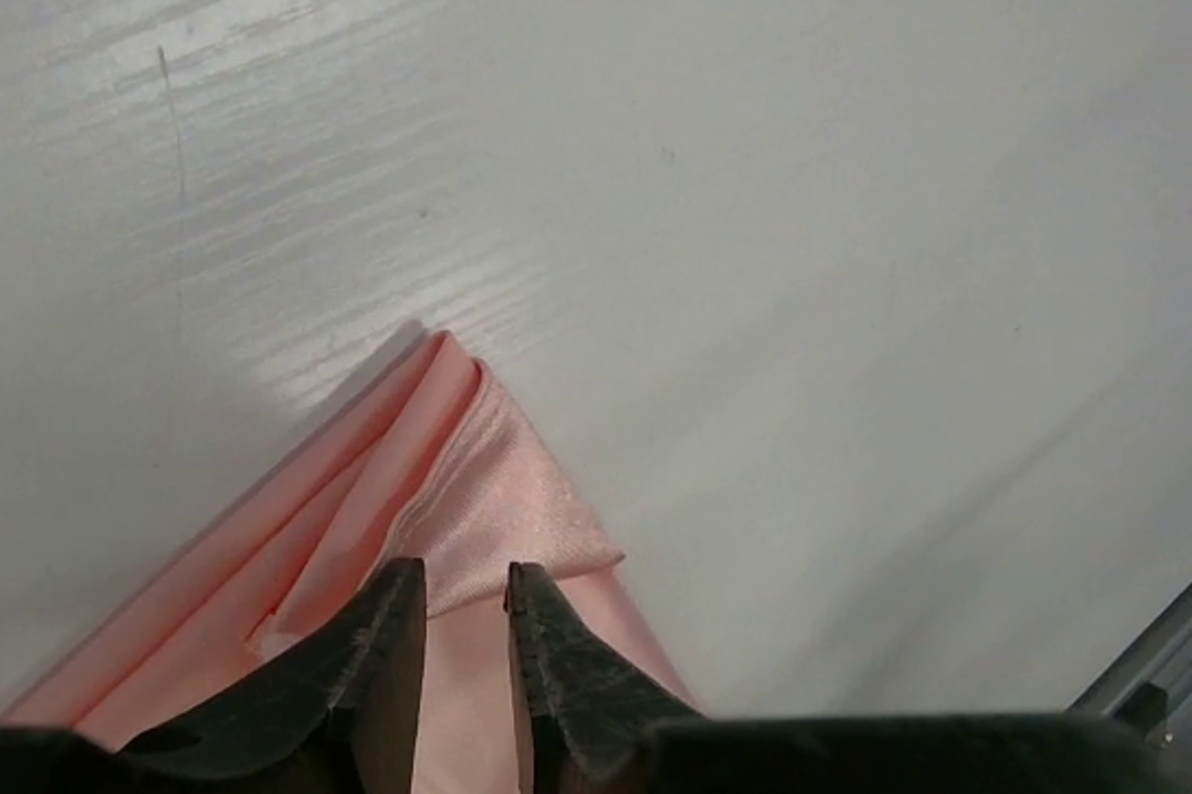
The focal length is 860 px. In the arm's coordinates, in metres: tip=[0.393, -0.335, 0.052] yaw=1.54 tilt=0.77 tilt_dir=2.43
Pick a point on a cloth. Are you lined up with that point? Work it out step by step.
Cloth: pixel (431, 469)
Going straight down, the gripper lands at: (384, 516)
Gap right in the image ≈ 0.012 m
Gap up in the image ≈ 0.008 m
Image right, in the arm's axes = (cos(yaw), sin(yaw)) = (cos(1.54), sin(1.54)) = (0.031, 1.000)
Image up, in the arm's axes = (-sin(yaw), cos(yaw)) = (-1.000, 0.031)
Move = gap right × image right + gap up × image up = 0.012 × (0.031, 1.000) + 0.008 × (-1.000, 0.031) = (-0.008, 0.012) m
Goal = tip + move = (0.393, -0.335) + (-0.008, 0.012) = (0.385, -0.323) m
Distance to move = √((-0.008)² + 0.012²) = 0.014 m
Lined up (within 0.02 m)? 0.014 < 0.02, so yes
